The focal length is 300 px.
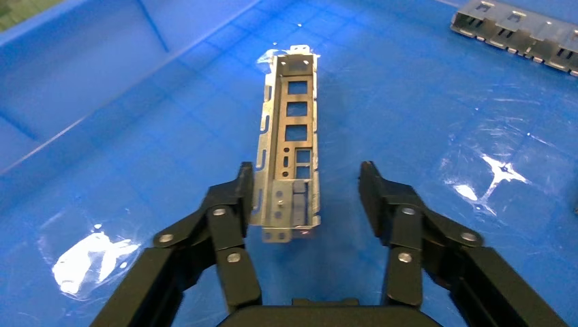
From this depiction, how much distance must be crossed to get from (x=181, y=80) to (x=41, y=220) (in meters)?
0.137

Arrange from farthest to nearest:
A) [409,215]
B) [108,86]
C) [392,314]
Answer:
[108,86] → [409,215] → [392,314]

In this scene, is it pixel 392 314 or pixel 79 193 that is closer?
pixel 392 314

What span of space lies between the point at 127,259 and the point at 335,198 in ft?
0.416

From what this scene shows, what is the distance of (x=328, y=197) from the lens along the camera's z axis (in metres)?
0.178

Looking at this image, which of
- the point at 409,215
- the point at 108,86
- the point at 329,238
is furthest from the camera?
the point at 108,86

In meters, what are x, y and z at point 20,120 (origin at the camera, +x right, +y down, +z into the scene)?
(-0.190, -0.033, 0.207)

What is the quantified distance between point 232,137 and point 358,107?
0.298 feet

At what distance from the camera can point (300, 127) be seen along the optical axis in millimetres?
198

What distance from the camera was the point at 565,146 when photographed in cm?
17.6

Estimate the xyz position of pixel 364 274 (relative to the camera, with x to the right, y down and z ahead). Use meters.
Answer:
(0.039, 0.057, 0.155)

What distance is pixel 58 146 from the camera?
221mm

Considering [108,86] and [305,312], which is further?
[108,86]

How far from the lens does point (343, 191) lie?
0.178m

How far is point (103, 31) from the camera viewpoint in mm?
212

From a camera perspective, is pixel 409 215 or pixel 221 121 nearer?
pixel 409 215

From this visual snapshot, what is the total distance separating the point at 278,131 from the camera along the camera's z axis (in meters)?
0.195

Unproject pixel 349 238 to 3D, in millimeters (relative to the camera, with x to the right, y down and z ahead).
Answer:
(33, 39, 165)

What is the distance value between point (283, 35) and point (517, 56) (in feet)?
0.583

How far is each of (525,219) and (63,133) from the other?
12.40 inches

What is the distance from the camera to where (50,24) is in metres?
0.191

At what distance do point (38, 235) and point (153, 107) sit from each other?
112 mm

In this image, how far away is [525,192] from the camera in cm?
16.6
